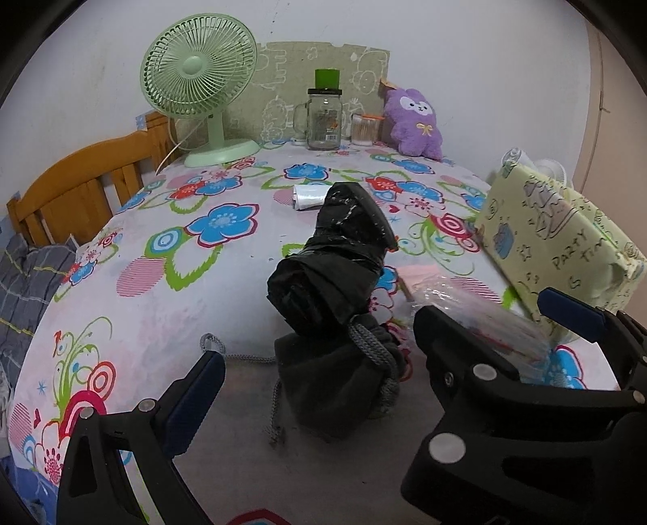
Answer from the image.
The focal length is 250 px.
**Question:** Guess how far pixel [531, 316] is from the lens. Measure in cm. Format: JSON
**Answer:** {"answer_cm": 16.2}

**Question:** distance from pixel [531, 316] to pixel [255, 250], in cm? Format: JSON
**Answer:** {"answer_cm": 25.5}

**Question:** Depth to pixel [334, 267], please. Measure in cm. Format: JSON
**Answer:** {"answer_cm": 11.0}

